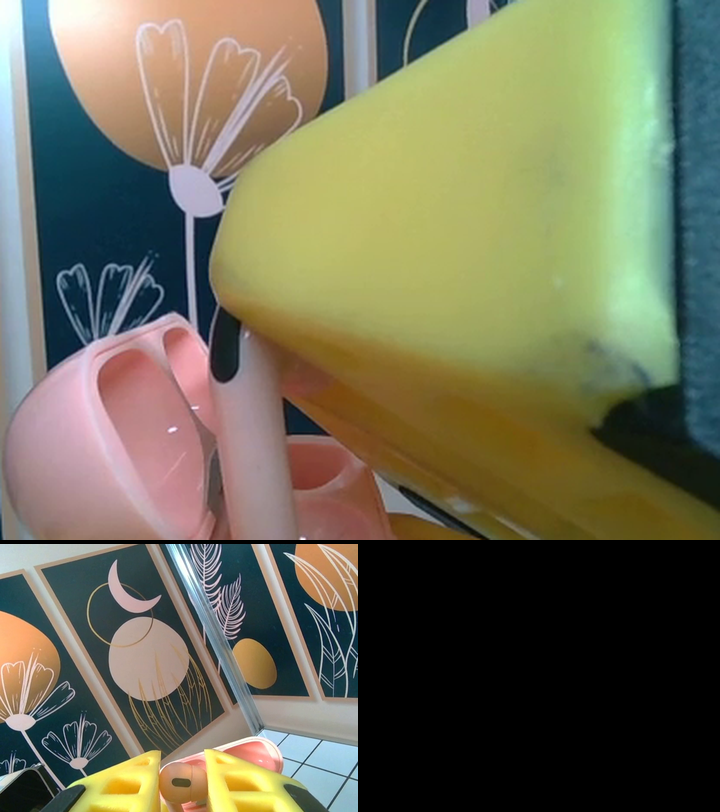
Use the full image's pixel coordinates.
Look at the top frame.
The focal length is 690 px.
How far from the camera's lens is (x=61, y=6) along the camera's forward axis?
51.0cm

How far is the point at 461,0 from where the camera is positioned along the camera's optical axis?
31.39 inches

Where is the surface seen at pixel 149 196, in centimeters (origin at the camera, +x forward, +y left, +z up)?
(56.1, 17.7, 6.2)

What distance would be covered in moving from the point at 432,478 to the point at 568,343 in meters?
0.044

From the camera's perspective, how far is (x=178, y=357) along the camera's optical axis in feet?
0.313

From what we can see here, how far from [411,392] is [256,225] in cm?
2.0

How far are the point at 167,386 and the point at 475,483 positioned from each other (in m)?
0.038

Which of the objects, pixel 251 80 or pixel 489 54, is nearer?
pixel 489 54

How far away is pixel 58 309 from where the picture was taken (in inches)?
20.23

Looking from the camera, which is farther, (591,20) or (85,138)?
(85,138)

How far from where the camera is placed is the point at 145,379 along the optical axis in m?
0.077

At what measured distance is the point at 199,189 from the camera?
0.591m

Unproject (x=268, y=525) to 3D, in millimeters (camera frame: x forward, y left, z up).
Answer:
(65, 9, -25)

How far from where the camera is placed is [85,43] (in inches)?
20.60

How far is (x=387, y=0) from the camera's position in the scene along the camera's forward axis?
0.724m

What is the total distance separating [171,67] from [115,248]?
16.2 cm

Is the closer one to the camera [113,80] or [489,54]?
[489,54]
